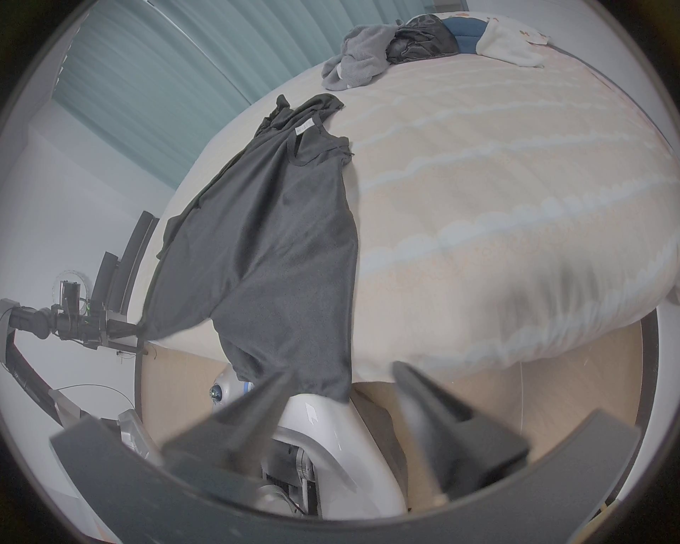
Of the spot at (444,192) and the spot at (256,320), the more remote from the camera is the spot at (256,320).
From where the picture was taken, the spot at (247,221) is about 19.3 cm away.
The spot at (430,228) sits 11.7 cm from the camera.
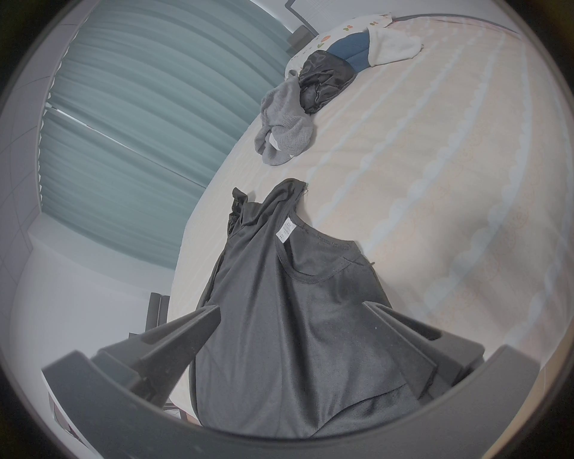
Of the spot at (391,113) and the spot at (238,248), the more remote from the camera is the spot at (238,248).
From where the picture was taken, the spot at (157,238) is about 170.6 cm away.
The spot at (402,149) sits 14.3 cm from the camera.
